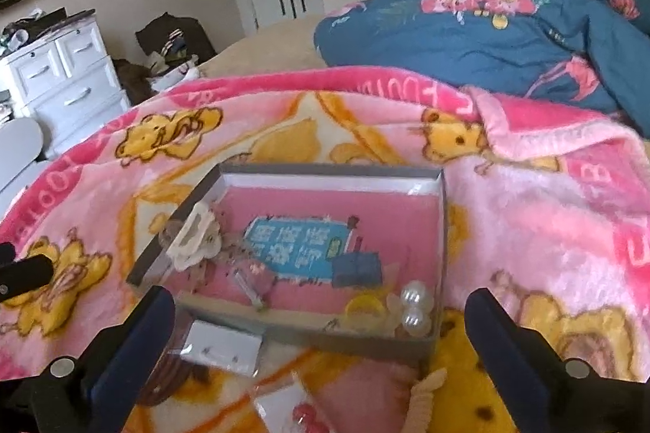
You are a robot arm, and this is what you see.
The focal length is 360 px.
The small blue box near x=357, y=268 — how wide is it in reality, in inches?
1.7 in
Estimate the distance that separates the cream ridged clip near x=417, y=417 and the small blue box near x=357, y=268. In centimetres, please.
13.5 cm
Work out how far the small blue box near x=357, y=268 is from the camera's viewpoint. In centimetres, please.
30.0 cm
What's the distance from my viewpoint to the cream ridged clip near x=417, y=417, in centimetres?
21.1 cm
